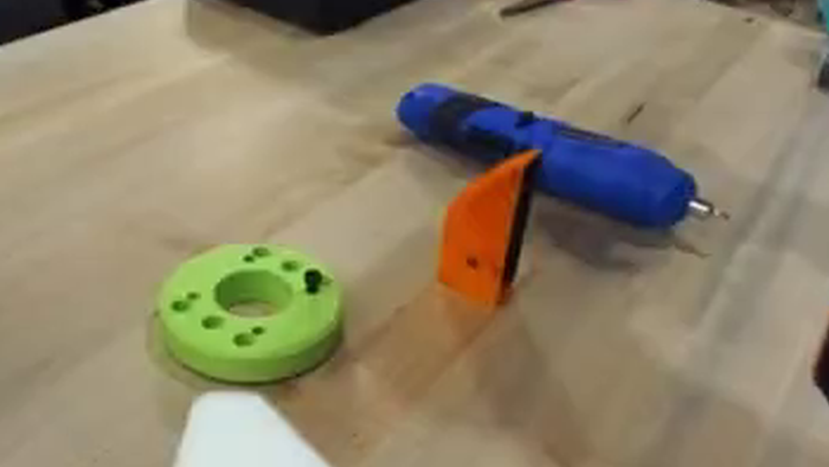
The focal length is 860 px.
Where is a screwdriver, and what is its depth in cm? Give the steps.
Position in the image: (605, 174)
Opposite edges: (398, 106), (726, 215)
Size in the image = √((726 − 398)² + (215 − 106)²) = 346 px
Real size ≈ 23.0 cm
Depth = focal length × real size / size in the image = 860 × 23.0 / 346 = 57.2 cm
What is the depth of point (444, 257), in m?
0.459
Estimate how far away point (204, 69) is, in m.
0.655
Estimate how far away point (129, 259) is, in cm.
45.9
